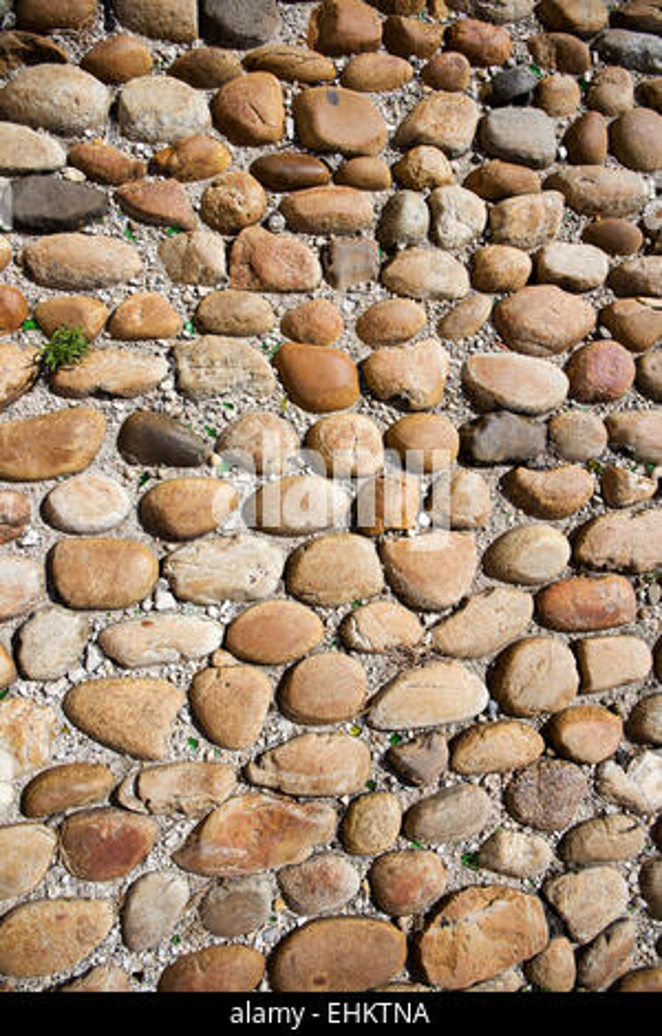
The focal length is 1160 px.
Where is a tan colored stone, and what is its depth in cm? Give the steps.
Location: (254, 836)
Opposite edges: (173, 858), (334, 816)
Size in the image = sqrt((334 - 173)**2 + (858 - 816)**2) = 166 px
Real size ~ 18.0 cm
Depth = focal length * real size / size in the image = 1160 * 18.0 / 166 = 125.8 cm
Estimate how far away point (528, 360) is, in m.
1.409
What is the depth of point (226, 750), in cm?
127.2
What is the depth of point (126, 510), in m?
1.290
